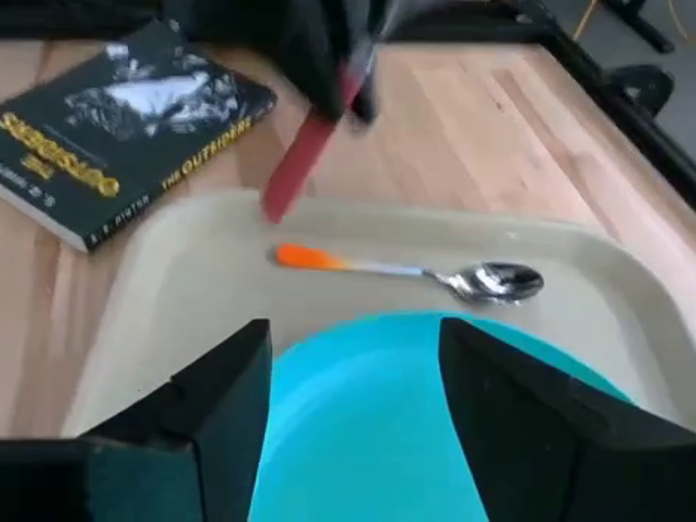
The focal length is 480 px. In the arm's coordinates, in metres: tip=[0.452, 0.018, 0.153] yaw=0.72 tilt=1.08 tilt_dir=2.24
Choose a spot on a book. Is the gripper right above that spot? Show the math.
Book: pixel (109, 124)
Going straight down, the gripper lands at: (308, 507)
Offset right in the image ≈ -0.155 m
Offset up in the image ≈ 0.253 m
Image right, in the arm's axes = (cos(yaw), sin(yaw)) = (cos(0.72), sin(0.72)) = (0.752, 0.659)
Image up, in the arm's axes = (-sin(yaw), cos(yaw)) = (-0.659, 0.752)
Move = offset right × image right + offset up × image up = -0.155 × (0.752, 0.659) + 0.253 × (-0.659, 0.752) = (-0.283, 0.088) m
New position = tip + move = (0.452, 0.018) + (-0.283, 0.088) = (0.169, 0.106) m
Length of the move = √((-0.283)² + 0.088²) = 0.296 m
Lined up (within 0.02 m)? 0.296 ≥ 0.02, so no
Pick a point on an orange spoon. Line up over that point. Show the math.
Orange spoon: pixel (409, 269)
Going straight down, the gripper lands at: (308, 507)
Offset right in the image ≈ 0.066 m
Offset up in the image ≈ 0.147 m
Image right, in the arm's axes = (cos(yaw), sin(yaw)) = (cos(0.72), sin(0.72)) = (0.752, 0.659)
Image up, in the arm's axes = (-sin(yaw), cos(yaw)) = (-0.659, 0.752)
Move = offset right × image right + offset up × image up = 0.066 × (0.752, 0.659) + 0.147 × (-0.659, 0.752) = (-0.047, 0.154) m
New position = tip + move = (0.452, 0.018) + (-0.047, 0.154) = (0.405, 0.172) m
Length of the move = √((-0.047)² + 0.154²) = 0.161 m
Lined up before moving (within 0.02 m)? 0.161 ≥ 0.02, so no
